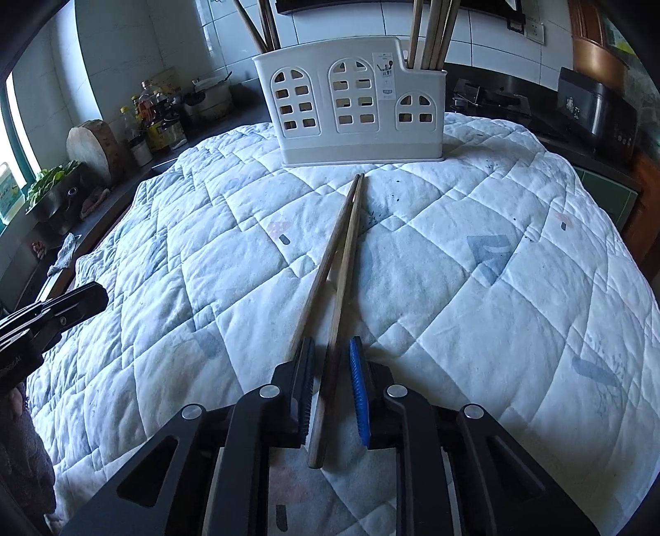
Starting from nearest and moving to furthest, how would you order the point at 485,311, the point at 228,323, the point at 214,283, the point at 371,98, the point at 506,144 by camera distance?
the point at 485,311
the point at 228,323
the point at 214,283
the point at 371,98
the point at 506,144

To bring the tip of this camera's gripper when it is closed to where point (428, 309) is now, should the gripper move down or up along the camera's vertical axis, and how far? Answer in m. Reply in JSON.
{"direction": "up", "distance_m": 0.020}

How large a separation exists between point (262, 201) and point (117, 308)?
18.2 cm

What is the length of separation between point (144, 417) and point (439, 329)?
18.9 centimetres

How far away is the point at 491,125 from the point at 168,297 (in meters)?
0.54

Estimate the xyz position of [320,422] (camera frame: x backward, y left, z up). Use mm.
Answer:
(-101, 4, -63)

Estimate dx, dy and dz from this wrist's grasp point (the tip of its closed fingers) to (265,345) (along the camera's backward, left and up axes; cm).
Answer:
(-0.9, 3.7, 0.0)

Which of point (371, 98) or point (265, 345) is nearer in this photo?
point (265, 345)

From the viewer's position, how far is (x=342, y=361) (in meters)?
0.12

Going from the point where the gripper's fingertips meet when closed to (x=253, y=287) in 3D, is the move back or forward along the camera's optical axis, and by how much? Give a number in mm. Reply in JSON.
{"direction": "forward", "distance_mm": 39}

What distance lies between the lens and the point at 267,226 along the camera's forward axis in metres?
0.21

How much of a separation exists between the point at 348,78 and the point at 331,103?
33 mm

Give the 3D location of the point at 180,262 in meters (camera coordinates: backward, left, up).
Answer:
(-0.202, 0.135, 0.017)

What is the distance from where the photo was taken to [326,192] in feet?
0.76

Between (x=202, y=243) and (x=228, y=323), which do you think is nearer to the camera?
(x=228, y=323)

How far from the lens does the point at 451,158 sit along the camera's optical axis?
0.25 meters

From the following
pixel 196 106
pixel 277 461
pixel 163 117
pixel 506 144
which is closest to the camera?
pixel 277 461

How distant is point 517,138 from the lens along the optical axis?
28.7 cm

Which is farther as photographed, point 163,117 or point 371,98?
point 163,117

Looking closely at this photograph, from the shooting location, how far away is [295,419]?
68 millimetres

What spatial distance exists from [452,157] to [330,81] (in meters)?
0.16

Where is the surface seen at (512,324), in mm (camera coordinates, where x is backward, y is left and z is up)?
(-119, -108, -26)

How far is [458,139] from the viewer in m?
0.29

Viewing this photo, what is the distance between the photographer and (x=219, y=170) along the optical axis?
0.33 metres

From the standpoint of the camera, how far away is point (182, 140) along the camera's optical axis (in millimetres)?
646

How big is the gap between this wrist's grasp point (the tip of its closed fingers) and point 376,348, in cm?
2.4
